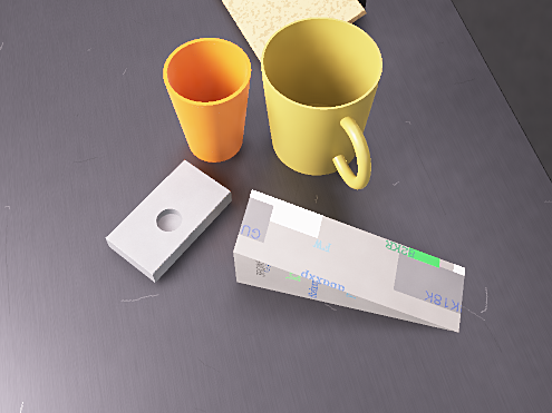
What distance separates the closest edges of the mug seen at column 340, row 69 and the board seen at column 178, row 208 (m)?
0.056
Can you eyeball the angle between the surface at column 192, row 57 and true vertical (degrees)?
6
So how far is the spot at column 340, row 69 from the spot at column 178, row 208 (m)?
0.180
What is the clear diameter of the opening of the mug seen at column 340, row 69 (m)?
0.089
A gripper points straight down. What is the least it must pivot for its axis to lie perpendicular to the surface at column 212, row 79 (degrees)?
84
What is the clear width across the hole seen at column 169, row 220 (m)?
0.021
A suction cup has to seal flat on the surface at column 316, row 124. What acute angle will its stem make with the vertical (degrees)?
86
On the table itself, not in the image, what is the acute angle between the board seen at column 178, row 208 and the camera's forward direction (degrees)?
38
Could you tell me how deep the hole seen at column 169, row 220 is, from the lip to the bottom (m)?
0.008
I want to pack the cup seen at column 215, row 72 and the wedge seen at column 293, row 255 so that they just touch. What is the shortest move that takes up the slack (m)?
0.060
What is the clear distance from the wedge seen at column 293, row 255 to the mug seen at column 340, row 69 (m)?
0.030
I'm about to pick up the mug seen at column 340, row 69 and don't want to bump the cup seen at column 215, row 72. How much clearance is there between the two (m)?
0.008
